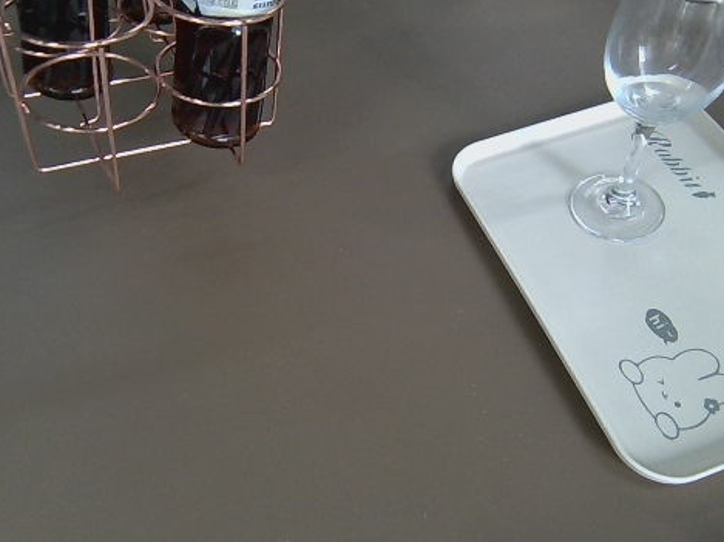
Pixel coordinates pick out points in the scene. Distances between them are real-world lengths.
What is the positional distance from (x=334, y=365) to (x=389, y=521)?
113mm

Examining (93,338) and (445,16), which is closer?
(93,338)

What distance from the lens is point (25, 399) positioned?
482mm

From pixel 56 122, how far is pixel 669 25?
51.5 centimetres

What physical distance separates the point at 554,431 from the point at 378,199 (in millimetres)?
231

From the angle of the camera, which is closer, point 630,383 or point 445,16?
point 630,383

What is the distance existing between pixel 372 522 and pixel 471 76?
419 mm

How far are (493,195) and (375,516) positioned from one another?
27.2 centimetres

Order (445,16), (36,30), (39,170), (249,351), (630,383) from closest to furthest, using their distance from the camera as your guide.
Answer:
1. (36,30)
2. (630,383)
3. (249,351)
4. (39,170)
5. (445,16)

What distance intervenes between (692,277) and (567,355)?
0.387 feet

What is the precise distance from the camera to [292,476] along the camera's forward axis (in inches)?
17.26

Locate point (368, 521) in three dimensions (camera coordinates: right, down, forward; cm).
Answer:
(0.4, 14.8, 41.9)

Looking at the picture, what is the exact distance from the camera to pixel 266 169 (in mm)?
604

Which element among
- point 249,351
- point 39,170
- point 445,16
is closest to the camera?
point 249,351

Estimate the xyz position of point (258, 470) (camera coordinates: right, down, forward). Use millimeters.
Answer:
(-65, 125, 442)

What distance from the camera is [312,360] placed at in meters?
0.488

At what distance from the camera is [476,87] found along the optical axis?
0.653 m

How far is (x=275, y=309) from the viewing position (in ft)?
1.693

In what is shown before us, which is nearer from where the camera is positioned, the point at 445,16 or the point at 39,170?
the point at 39,170

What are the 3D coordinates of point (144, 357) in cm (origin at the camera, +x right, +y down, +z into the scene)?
(-15.3, 6.1, 49.7)

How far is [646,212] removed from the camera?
21.54 inches

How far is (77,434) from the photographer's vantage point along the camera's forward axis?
463mm

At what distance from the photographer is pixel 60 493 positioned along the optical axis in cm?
43.9
